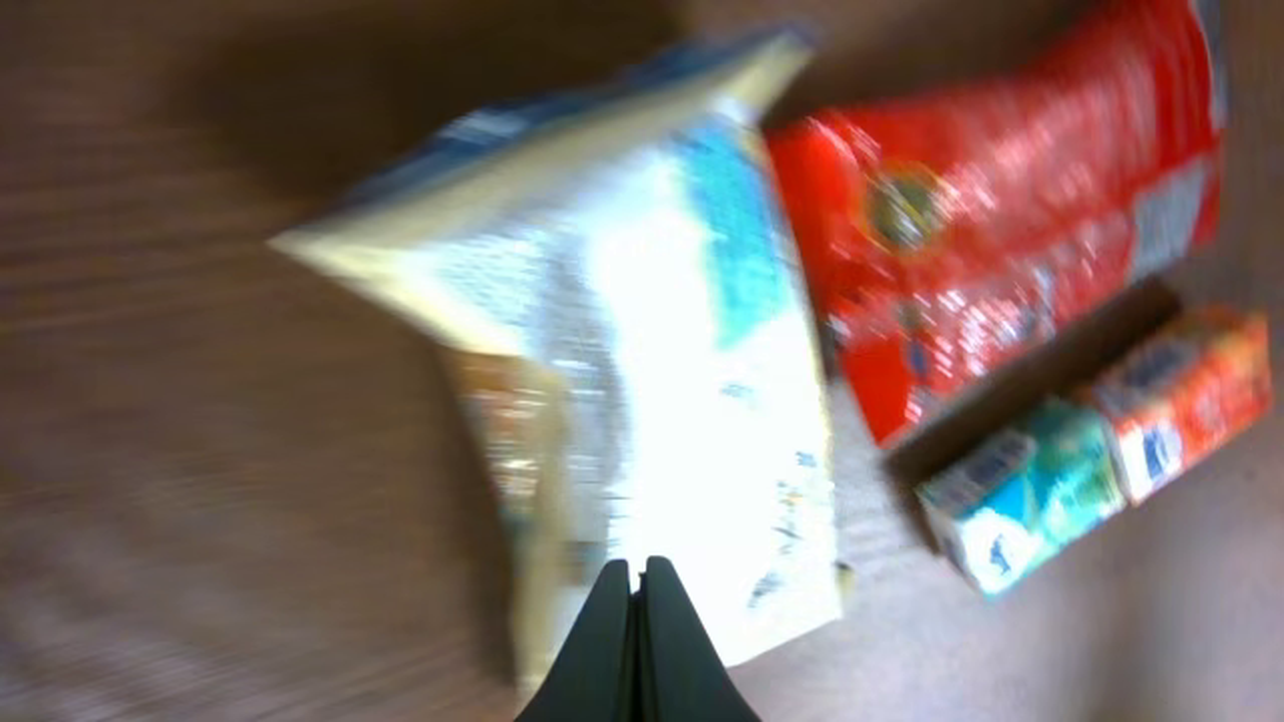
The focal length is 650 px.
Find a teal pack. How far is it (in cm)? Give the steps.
Location: (1028, 494)
Edge pixels: (945, 550), (1108, 436)
Size in pixels = √((1108 − 945)² + (550 − 436)²) = 199 px
Real size ≈ 7.8 cm
Depth = focal length × real size / size in pixels = 650 × 7.8 / 199 = 25.5 cm
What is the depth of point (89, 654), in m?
0.206
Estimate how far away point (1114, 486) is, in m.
0.267
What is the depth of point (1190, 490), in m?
0.325
